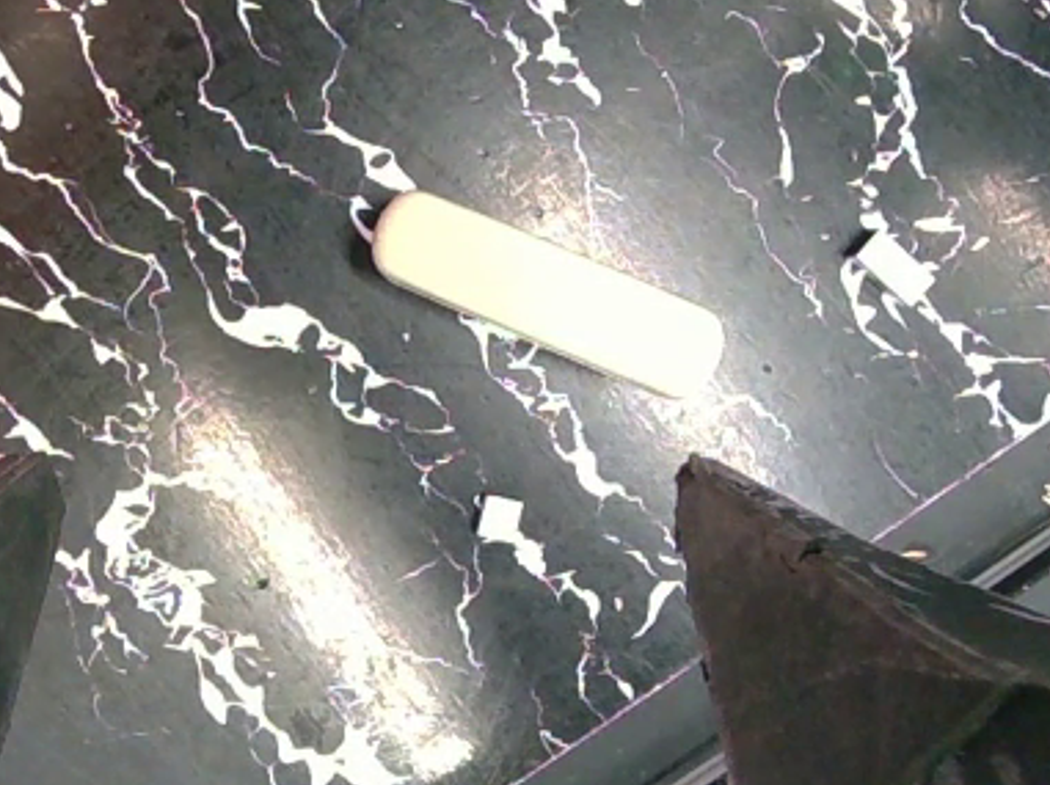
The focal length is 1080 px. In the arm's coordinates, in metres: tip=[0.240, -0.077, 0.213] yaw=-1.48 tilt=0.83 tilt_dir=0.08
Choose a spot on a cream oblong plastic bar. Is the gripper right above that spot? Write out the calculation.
Cream oblong plastic bar: pixel (453, 254)
Where the gripper would land: (352, 377)
Gap right in the image ≈ 0.028 m
Gap up in the image ≈ 0.039 m
Image right, in the arm's axes = (cos(yaw), sin(yaw)) = (cos(-1.48), sin(-1.48)) = (0.091, -0.996)
Image up, in the arm's axes = (-sin(yaw), cos(yaw)) = (0.996, 0.091)
Move = gap right × image right + gap up × image up = 0.028 × (0.091, -0.996) + 0.039 × (0.996, 0.091) = (0.041, -0.024) m
New position = tip + move = (0.240, -0.077) + (0.041, -0.024) = (0.281, -0.101) m
Distance to move = √(0.041² + (-0.024)²) = 0.048 m
Lined up (within 0.02 m)? 0.048 ≥ 0.02, so no
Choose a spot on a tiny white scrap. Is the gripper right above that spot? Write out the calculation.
Tiny white scrap: pixel (886, 260)
Where the gripper would land: (352, 377)
Gap right in the image ≈ 0.176 m
Gap up in the image ≈ 0.041 m
Image right, in the arm's axes = (cos(yaw), sin(yaw)) = (cos(-1.48), sin(-1.48)) = (0.091, -0.996)
Image up, in the arm's axes = (-sin(yaw), cos(yaw)) = (0.996, 0.091)
Move = gap right × image right + gap up × image up = 0.176 × (0.091, -0.996) + 0.041 × (0.996, 0.091) = (0.057, -0.172) m
New position = tip + move = (0.240, -0.077) + (0.057, -0.172) = (0.297, -0.249) m
Distance to move = √(0.057² + (-0.172)²) = 0.181 m
Lined up (within 0.02 m)? 0.181 ≥ 0.02, so no
